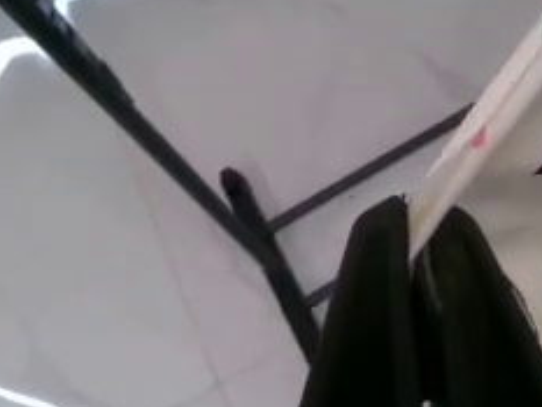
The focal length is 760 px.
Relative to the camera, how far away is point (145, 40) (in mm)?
1402

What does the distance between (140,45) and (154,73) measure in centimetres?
7.2

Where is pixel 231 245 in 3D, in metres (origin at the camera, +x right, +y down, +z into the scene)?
(-0.059, 0.068, 1.175)

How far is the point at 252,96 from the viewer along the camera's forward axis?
4.211 ft

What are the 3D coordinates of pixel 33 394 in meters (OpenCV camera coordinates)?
(-0.357, 0.292, 1.165)

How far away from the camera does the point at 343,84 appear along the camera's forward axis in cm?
124.1

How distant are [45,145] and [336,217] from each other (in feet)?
1.79

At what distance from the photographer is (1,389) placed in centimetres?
118.3

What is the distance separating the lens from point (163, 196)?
1250mm

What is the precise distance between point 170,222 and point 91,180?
173mm

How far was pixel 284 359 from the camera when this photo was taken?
107.2 cm

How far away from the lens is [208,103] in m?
1.31

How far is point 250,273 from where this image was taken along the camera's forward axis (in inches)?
45.12

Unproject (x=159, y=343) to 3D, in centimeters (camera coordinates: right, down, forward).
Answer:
(-16.5, 21.2, 114.1)

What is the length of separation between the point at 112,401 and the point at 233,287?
242 mm

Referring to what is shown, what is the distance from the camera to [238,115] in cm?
127.6

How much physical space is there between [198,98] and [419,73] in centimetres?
37.5
